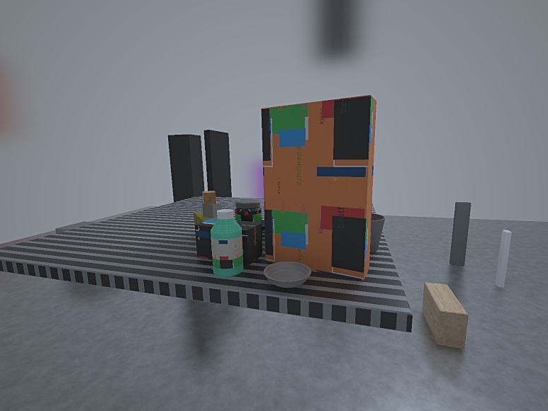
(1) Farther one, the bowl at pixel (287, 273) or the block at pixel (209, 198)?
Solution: My answer is the block.
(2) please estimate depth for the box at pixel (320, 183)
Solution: 0.464m from the camera.
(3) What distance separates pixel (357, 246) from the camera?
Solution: Estimated at 0.450m.
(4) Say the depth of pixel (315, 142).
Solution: Its depth is about 0.455m.
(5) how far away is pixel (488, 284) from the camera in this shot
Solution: Roughly 2.219m.
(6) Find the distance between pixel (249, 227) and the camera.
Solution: It's about 0.538m away.
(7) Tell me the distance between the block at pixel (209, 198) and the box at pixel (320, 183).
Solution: Roughly 0.319m in a straight line.
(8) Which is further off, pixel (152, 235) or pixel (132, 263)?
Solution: The more distant is pixel (152, 235).
